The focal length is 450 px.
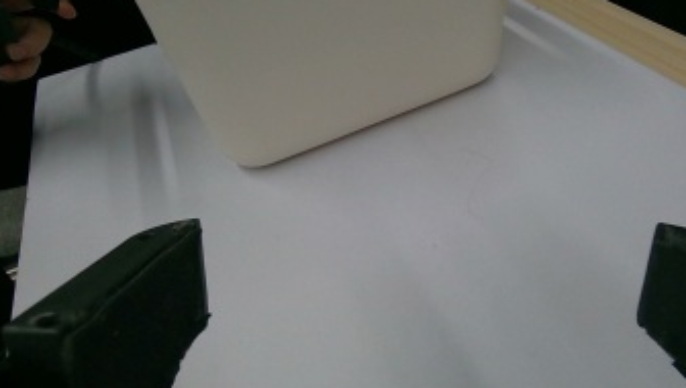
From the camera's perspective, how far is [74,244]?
1.099 feet

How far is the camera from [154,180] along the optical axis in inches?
14.45

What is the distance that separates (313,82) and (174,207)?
0.14 metres

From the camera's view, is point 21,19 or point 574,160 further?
point 21,19

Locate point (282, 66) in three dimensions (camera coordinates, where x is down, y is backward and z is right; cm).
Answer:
(-8.2, -28.9, -3.8)

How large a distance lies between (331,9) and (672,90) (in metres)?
0.27

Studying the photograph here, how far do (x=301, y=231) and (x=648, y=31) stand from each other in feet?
1.32

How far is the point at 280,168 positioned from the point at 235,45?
10.5cm

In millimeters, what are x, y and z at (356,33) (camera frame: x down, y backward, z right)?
(-105, -291, 9)

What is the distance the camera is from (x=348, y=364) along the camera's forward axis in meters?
0.23

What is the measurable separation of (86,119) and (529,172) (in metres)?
0.41

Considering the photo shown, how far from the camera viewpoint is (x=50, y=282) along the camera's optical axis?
314mm

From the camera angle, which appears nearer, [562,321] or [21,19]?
[562,321]

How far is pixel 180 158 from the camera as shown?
380 mm

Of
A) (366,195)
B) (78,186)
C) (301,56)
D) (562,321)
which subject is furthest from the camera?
(78,186)

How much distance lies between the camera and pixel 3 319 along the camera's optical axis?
51.2 centimetres

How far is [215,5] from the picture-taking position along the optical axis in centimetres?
25.0

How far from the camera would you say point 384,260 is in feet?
0.89

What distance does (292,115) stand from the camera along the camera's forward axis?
318 mm

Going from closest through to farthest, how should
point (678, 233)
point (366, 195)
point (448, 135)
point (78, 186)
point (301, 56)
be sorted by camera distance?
point (678, 233), point (301, 56), point (366, 195), point (448, 135), point (78, 186)

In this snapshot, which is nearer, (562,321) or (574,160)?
(562,321)

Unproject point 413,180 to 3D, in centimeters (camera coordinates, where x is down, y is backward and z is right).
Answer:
(-0.9, -31.3, 5.0)

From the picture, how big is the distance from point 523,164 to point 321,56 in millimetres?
157
